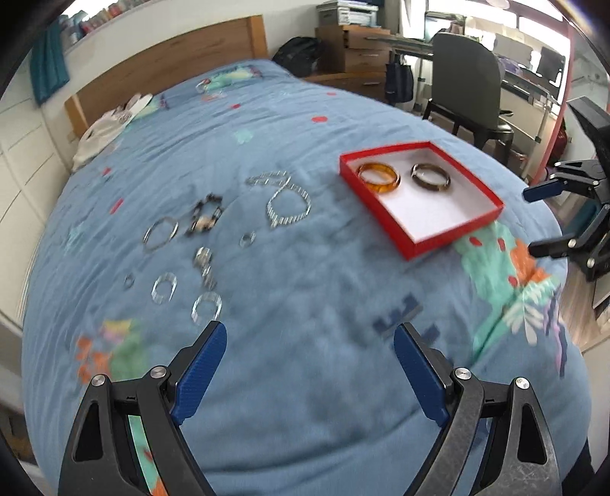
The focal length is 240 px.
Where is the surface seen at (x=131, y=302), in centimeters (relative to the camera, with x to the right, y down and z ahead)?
(-25.3, 6.1, 25.8)

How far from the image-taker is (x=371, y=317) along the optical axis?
0.234m

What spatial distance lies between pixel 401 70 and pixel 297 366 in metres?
1.935

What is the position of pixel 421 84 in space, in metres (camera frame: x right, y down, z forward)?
(0.924, -1.437, 1.364)

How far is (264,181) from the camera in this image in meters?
0.370

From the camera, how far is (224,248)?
30.0cm

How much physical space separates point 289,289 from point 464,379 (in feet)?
0.692

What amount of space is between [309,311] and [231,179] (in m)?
0.279

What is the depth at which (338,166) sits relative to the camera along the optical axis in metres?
0.383

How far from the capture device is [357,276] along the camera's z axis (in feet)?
0.851

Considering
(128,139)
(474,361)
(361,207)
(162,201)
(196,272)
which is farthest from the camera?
(128,139)

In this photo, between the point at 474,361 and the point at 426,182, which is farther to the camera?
the point at 426,182

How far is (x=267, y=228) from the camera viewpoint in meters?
0.309

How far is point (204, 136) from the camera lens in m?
0.545

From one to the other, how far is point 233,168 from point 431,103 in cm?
115.5

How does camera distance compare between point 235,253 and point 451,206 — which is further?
point 451,206

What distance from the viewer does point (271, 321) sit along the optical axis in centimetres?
24.0

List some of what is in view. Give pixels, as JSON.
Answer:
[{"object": "dark chair", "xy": [465, 84]}, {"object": "dark bangle", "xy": [431, 187]}, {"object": "silver chain necklace", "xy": [284, 223]}, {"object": "beaded bracelet", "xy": [200, 227]}, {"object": "amber bangle", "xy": [379, 188]}, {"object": "wooden headboard", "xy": [172, 73]}]
